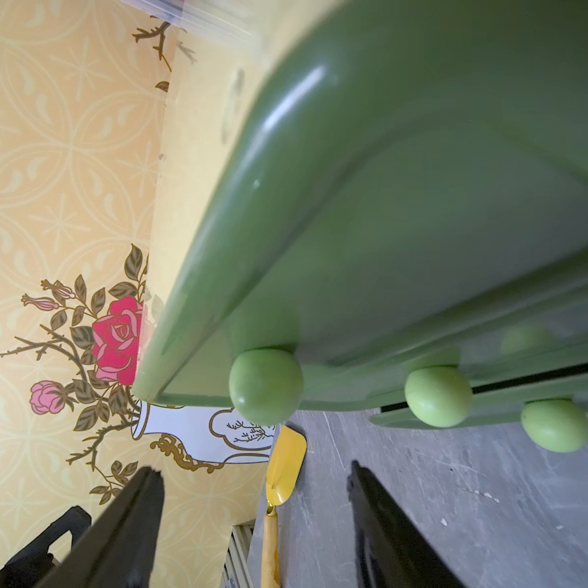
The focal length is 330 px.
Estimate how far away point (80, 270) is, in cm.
47.6
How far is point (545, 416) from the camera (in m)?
0.148
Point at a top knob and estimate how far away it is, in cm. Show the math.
Location: (266, 385)
Edges: (228, 387), (303, 387)
Apparent size = 303 - 228 = 75 px
Real size ≈ 2.3 cm
Depth = focal length × real size / apparent size = 330 × 2.3 / 75 = 10.1 cm
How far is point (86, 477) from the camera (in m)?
0.503
